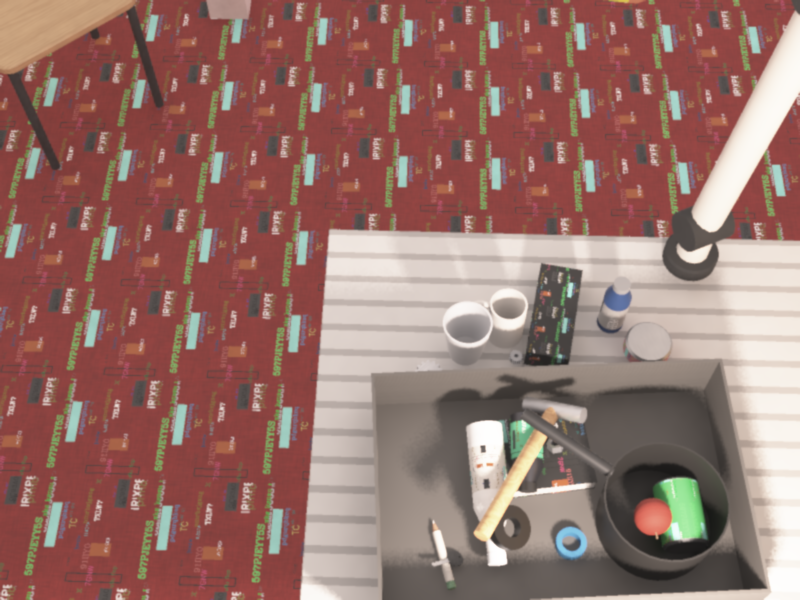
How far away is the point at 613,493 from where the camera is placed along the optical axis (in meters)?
1.861

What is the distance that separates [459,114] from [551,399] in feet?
5.461

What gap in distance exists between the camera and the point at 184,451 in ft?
9.415

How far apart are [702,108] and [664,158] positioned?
0.797ft

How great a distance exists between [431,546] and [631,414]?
0.431 metres

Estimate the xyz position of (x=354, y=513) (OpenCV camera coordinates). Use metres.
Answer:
(-0.077, 0.363, 1.854)

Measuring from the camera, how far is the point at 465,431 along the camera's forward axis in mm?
1924

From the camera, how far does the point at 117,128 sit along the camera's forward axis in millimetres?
3413

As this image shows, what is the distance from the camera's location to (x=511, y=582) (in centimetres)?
179.0

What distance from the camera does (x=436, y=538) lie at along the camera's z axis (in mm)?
1814

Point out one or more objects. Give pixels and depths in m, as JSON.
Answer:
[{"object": "box", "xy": [553, 316], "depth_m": 1.985}, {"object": "hammer", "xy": [526, 459], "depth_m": 1.777}]

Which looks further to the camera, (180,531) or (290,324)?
(290,324)

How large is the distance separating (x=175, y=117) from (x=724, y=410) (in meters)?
2.166

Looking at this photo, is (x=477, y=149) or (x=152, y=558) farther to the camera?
(x=477, y=149)

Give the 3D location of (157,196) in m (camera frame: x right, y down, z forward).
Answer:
(-0.731, -0.312, 3.282)

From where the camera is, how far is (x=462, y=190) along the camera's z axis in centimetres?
328.4

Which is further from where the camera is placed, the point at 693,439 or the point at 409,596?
the point at 693,439

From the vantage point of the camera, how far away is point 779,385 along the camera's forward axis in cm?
196.8
